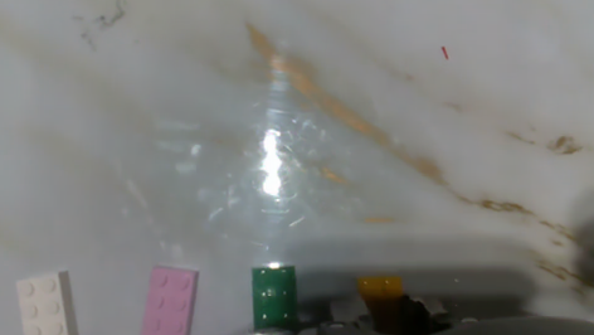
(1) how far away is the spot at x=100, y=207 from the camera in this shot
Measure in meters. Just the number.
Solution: 0.218
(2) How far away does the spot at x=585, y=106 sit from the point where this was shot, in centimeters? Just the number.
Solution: 22.4
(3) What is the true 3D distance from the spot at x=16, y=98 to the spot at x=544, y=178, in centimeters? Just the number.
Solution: 20.6
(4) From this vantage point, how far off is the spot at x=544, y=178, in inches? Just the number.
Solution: 8.7
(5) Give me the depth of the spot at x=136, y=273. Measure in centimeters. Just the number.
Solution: 21.5
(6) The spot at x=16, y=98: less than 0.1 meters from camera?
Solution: no
